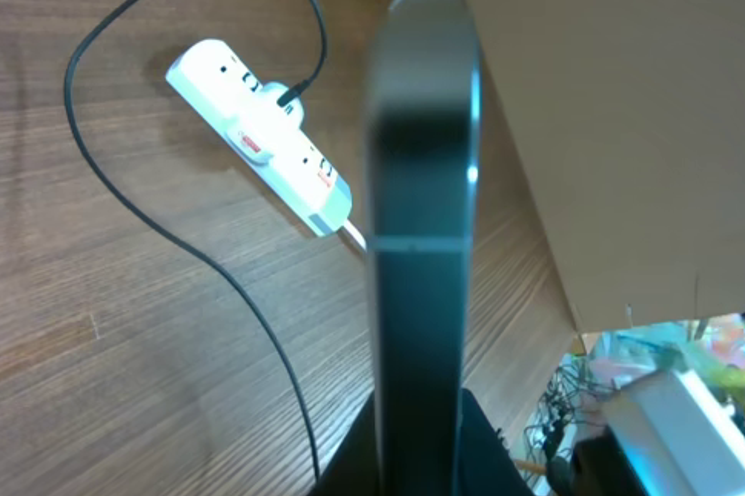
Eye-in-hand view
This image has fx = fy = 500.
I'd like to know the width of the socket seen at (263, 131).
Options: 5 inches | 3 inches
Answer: 3 inches
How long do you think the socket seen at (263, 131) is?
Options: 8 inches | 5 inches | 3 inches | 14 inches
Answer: 8 inches
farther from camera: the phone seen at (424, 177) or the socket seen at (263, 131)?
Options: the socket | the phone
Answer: the socket
